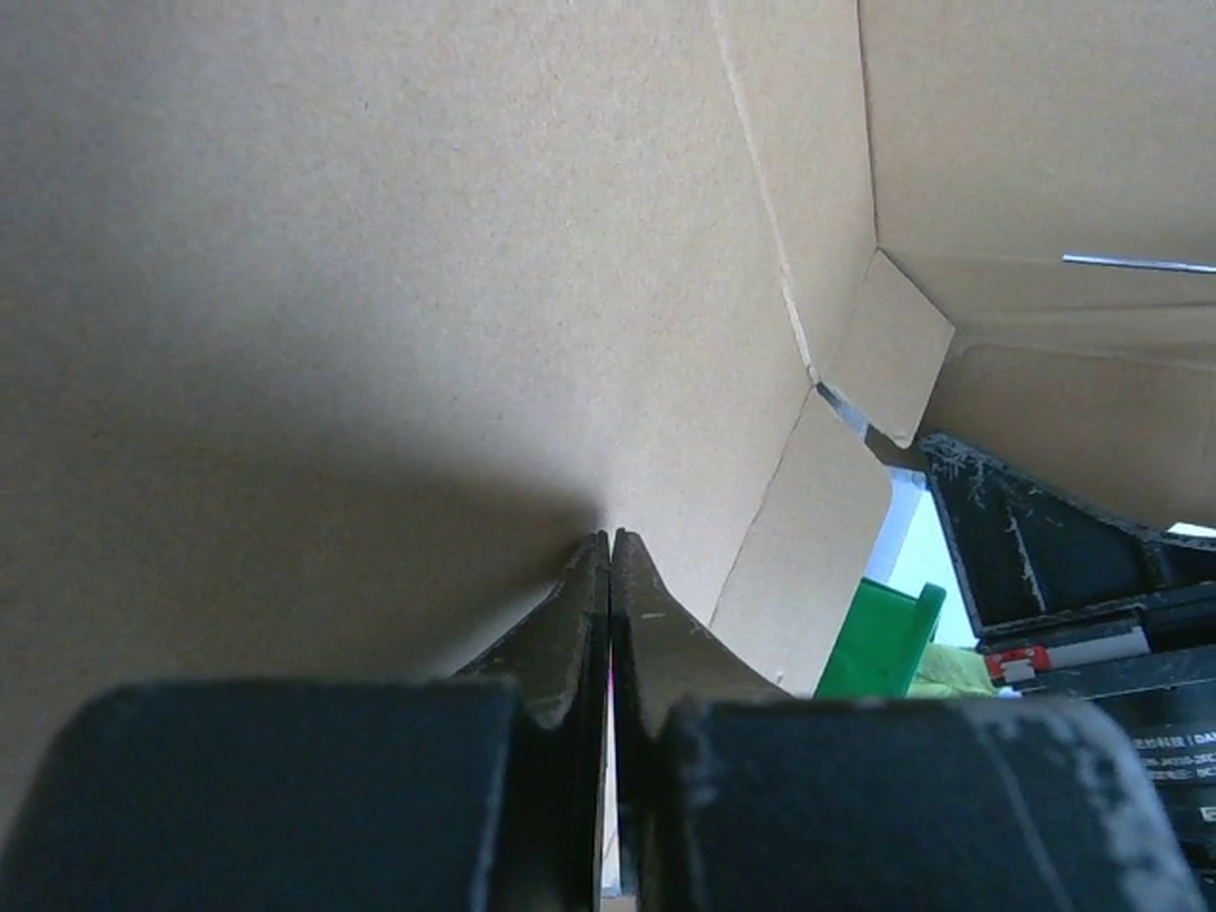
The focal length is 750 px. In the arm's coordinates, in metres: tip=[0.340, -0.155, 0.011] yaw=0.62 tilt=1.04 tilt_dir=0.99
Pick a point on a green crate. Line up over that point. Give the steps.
Green crate: pixel (888, 627)
Spot straight below the gripper: (589, 547)
Gap right in the picture ≈ 0.193 m
Gap up in the picture ≈ -0.163 m
Picture right, in the arm's axes = (cos(yaw), sin(yaw)) = (cos(0.62), sin(0.62)) = (0.814, 0.581)
Picture up, in the arm's axes = (-sin(yaw), cos(yaw)) = (-0.581, 0.814)
Move = gap right × picture right + gap up × picture up = 0.193 × (0.814, 0.581) + (-0.163) × (-0.581, 0.814) = (0.252, -0.021) m
New position = tip + move = (0.340, -0.155) + (0.252, -0.021) = (0.592, -0.176) m
Distance to move = √(0.252² + (-0.021)²) = 0.253 m
Lined up before moving (within 0.02 m)? 0.253 ≥ 0.02, so no
